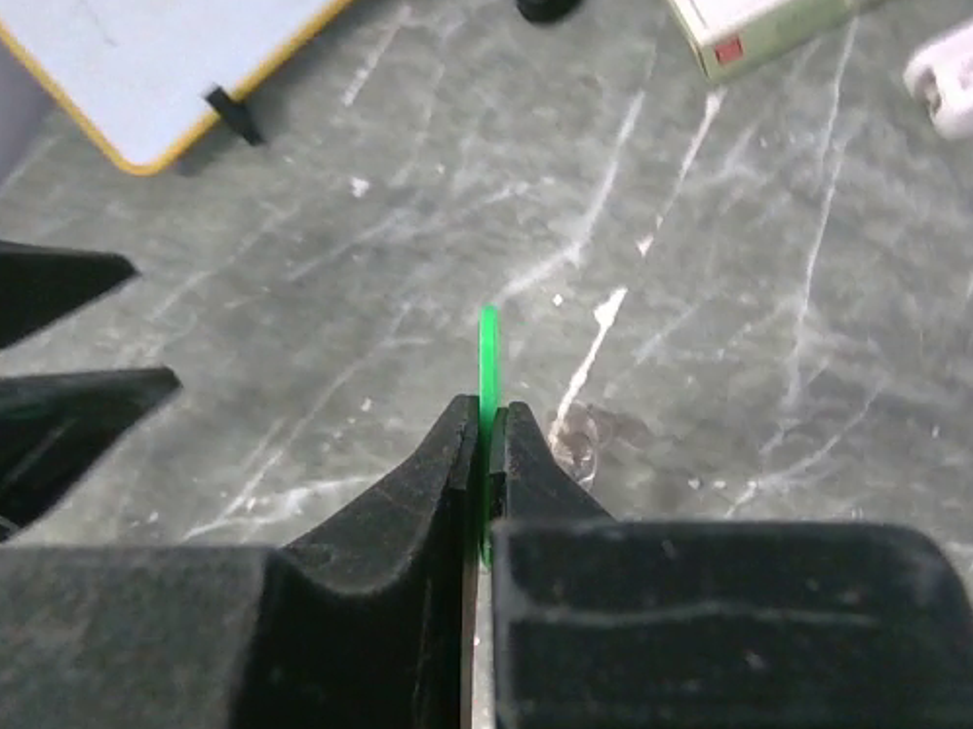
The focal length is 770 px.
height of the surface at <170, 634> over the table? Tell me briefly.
It's 308 millimetres up.
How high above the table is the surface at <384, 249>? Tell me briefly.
It's 0 millimetres up.
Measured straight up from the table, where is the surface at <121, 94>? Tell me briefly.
Its height is 54 millimetres.
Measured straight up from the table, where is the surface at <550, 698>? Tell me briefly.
It's 300 millimetres up.
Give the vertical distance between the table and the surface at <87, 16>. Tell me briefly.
It's 81 millimetres up.
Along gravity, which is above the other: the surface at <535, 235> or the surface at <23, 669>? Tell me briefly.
It's the surface at <23, 669>.
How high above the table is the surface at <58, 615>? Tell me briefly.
It's 310 millimetres up.
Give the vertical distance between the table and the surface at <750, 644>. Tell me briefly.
Its height is 299 millimetres.
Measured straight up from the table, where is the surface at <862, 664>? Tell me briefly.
It's 298 millimetres up.
